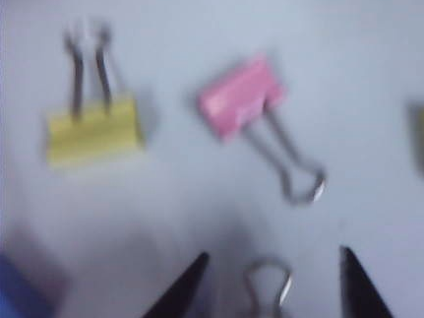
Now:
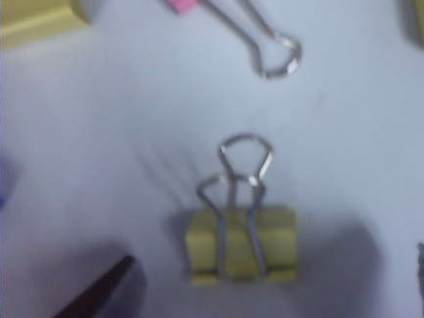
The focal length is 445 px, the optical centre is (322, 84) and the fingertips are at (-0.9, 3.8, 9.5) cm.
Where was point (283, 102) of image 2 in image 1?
[306, 227]
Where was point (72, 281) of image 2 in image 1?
out of view
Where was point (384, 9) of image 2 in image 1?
[399, 144]
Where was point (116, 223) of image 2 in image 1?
out of view
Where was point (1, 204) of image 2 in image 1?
[50, 312]
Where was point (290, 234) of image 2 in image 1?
out of view
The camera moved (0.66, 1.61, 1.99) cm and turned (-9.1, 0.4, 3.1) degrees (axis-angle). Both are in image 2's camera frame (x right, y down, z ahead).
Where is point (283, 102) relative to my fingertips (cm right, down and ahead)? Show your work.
Same point in image 1: (306, 227)
Lens distortion: small
Without the rotation = (306, 227) rotated by (9.1, -0.4, -3.1) degrees = (309, 153)
Shift in y = 153 - 102 = 51 px
Pixels from centre = 153 - 84 = 69 px
Depth = (focal length * move down - pixels from centre * move ahead) / shift = (445 * 1.61 - 69 * 1.99) / 51 = (716.45 - 137.31) / 51 = 579.14 / 51 = 11.4 cm
Right of the camera = (x - centre x) * depth / focal length = (283 - 322) * 11.4 / 445 = -1.0 cm
Down from the camera = (y - centre y) * depth / focal length = (102 - 84) * 11.4 / 445 = 0.5 cm
From the fingertips = (right, down, depth) - fingertips = (-1.0, 0.5, 11.4) - (-0.9, 3.8, 9.5) = (-0.1, -3.3, 1.9) cm
Between the fingers? no
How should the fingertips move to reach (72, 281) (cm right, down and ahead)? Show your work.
Same point in image 1: out of view, so can't triangulate
Depth by eye: about 10.6 cm
Right of the camera = (x - centre x) * depth / focal length = (72 - 322) * 10.6 / 445 = -6.0 cm
Down from the camera = (y - centre y) * depth / focal length = (281 - 84) * 10.6 / 445 = 4.7 cm
From the fingertips = (right, down, depth) - fingertips = (-6.0, 4.7, 10.6) - (-0.9, 3.8, 9.5) = (-5.1, 0.9, 1.1) cm
Between the fingers? maybe
